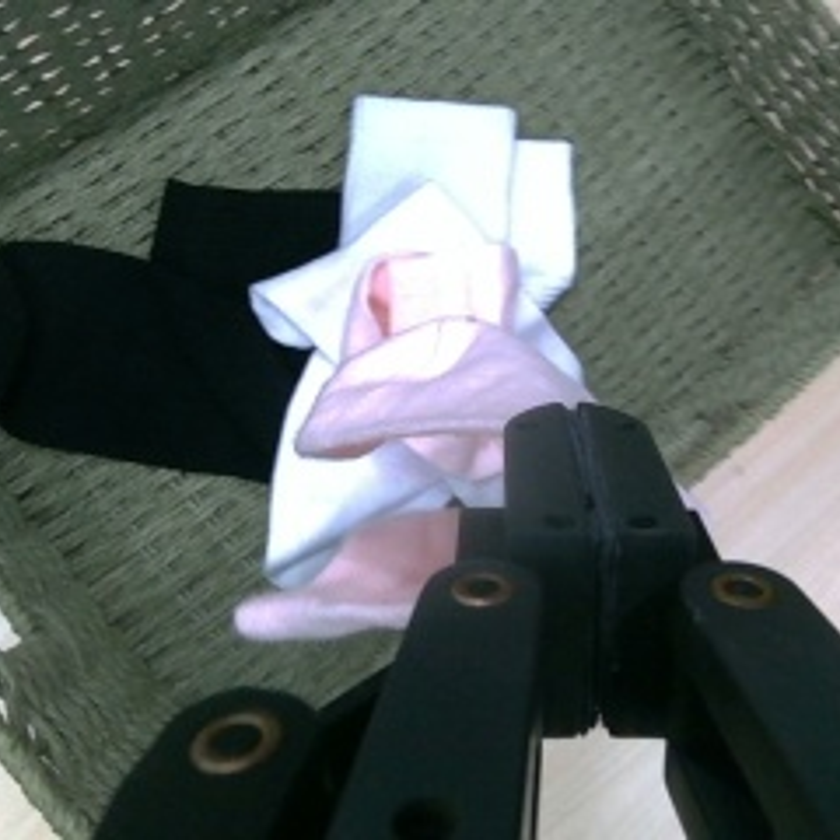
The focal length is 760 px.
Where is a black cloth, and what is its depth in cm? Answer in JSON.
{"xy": [134, 369], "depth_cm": 30.0}
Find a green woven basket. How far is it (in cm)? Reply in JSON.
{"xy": [810, 148], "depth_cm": 35.9}
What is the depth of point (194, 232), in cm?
31.0
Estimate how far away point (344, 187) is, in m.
0.322
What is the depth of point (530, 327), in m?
0.325
